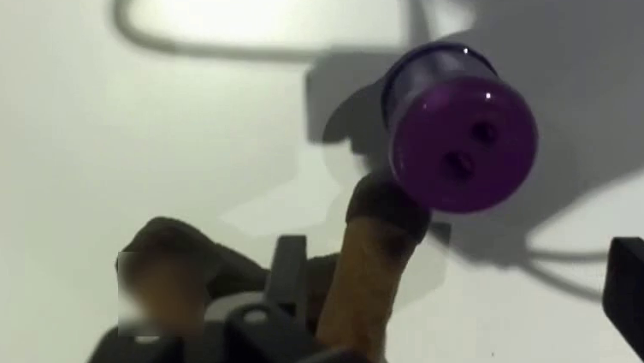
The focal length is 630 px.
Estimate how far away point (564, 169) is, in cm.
25.1
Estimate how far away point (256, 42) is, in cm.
23.2
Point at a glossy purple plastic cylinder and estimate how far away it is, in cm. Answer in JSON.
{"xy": [463, 143], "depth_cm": 18.3}
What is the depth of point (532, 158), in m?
0.186
